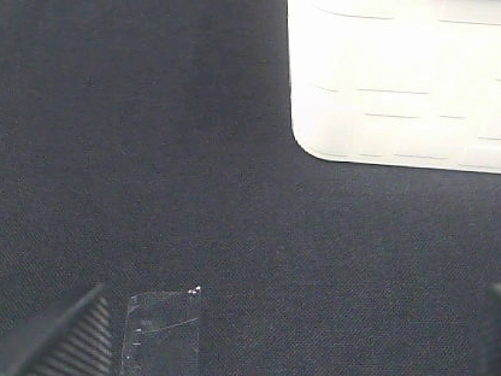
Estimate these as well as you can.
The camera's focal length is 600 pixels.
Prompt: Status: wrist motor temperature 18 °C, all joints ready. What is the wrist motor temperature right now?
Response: 18 °C

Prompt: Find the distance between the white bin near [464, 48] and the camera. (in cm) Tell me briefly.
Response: Depth: 34.9 cm.

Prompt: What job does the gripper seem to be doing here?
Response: It may be about to pick something up from the dark fabric surface, though it isn't holding anything yet that I can see.

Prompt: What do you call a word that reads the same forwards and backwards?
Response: It is called a palindrome.

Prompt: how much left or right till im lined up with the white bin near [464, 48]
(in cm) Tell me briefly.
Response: About 10.3 cm to the right.

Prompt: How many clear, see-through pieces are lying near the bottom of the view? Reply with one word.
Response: One

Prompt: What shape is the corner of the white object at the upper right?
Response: Its visible corner is smoothly rounded.

